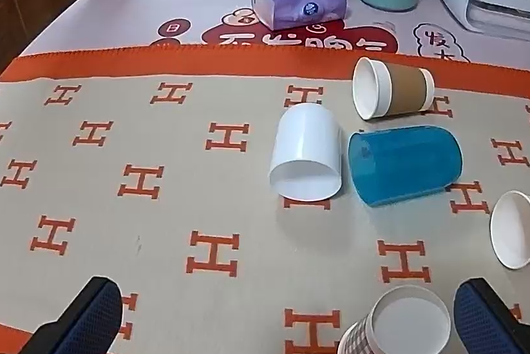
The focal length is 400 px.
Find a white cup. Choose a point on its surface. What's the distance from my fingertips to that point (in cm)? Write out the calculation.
Where the fingertips would meet: pixel (282, 273), depth: about 13.1 cm
White cup: pixel (308, 141), depth: about 35.8 cm
Forward = object depth - fingertip depth = 35.8 - 13.1 = 22.7 cm
Right of the fingertips: about 2.3 cm
Down from the fingertips: about -6.0 cm
Total distance = sqrt(forward^2 + right^2 + down^2) = sqrt(22.7^2 + 2.3^2 + (-6.0)^2) = 23.6 cm
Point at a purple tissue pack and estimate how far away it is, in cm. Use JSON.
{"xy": [301, 1], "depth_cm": 58.3}
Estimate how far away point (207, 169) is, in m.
0.409
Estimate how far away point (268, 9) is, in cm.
58.4
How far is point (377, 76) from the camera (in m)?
0.415
